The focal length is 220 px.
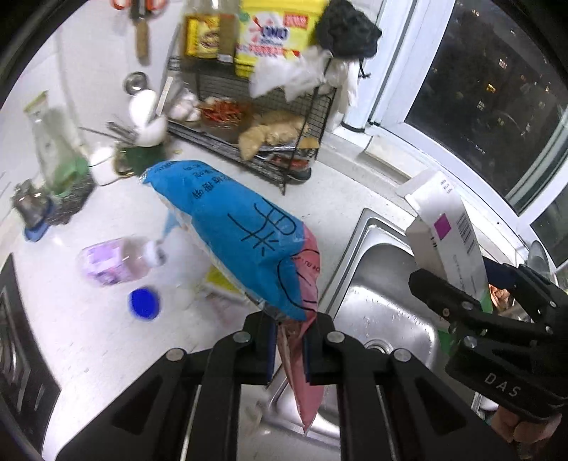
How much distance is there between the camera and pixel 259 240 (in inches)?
3.01

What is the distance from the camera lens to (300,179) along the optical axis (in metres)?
0.389

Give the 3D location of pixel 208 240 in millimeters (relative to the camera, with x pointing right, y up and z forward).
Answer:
(-29, -1, 78)

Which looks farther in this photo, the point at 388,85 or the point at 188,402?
the point at 388,85

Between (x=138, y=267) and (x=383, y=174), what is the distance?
0.454m

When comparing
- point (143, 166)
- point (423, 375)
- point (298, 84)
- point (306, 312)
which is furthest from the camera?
point (143, 166)

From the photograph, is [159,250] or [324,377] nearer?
[324,377]

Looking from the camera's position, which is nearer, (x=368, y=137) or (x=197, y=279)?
(x=197, y=279)

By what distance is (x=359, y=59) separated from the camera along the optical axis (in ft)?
0.675

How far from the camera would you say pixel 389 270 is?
33.1cm

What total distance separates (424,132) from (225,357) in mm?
474

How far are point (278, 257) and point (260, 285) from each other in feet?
0.039

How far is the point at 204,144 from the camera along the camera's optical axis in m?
0.396

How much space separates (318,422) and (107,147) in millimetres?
579

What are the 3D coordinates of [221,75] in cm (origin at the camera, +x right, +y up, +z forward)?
(-11.9, 30.5, 31.3)

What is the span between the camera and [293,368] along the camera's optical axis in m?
0.086

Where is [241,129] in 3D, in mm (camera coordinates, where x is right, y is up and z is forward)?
(-84, 210, 382)

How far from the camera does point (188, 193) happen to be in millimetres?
83

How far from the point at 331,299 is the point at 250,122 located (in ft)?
1.143

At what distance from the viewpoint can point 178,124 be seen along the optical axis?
38.6 centimetres

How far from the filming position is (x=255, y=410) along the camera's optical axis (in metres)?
0.195

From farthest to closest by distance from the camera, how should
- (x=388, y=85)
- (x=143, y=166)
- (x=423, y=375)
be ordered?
(x=143, y=166)
(x=388, y=85)
(x=423, y=375)

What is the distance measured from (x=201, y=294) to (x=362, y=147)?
37.9 cm
